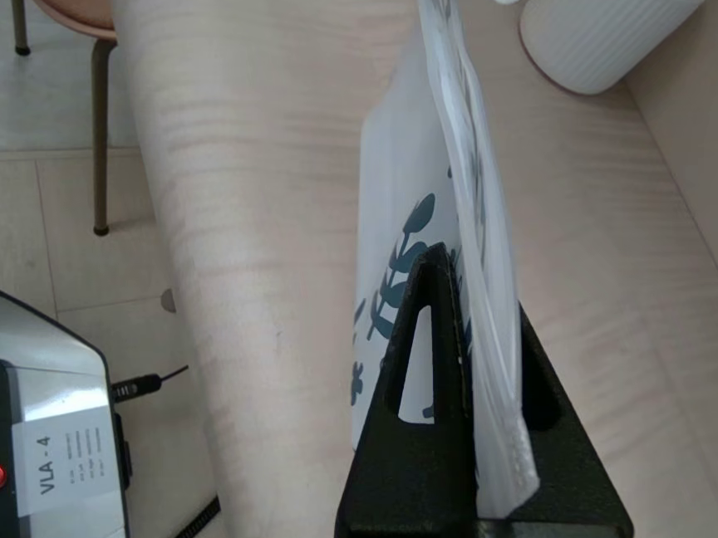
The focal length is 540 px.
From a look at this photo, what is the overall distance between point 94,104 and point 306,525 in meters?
0.717

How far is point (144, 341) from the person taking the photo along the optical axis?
94.3 centimetres

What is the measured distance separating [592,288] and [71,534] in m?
0.598

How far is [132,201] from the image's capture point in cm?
104.3

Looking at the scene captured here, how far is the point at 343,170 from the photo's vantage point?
291 millimetres

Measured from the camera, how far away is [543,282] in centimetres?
29.9

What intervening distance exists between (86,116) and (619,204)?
41.40 inches

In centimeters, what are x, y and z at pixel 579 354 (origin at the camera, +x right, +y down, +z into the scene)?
(12.2, 4.7, 28.4)

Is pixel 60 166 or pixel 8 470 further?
pixel 60 166

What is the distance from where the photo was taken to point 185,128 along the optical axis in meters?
0.278

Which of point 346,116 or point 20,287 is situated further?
point 20,287

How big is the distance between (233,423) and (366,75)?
21.9cm

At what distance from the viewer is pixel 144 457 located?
875 millimetres

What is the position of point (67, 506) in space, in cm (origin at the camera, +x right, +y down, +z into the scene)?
(-31.4, 25.9, 60.1)

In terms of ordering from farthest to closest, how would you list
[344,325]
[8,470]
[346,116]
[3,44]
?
[3,44] > [8,470] > [346,116] > [344,325]

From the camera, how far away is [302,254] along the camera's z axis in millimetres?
261

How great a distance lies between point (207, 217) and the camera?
25.6cm

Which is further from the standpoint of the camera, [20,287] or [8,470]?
[20,287]

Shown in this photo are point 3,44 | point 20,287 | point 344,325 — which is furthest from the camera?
point 3,44

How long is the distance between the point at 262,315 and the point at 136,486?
0.756 meters

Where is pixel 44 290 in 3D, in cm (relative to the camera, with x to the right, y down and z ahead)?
(-52.1, 3.6, 93.6)

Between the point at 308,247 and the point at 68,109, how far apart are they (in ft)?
3.361

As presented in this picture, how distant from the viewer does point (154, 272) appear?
100.1 cm
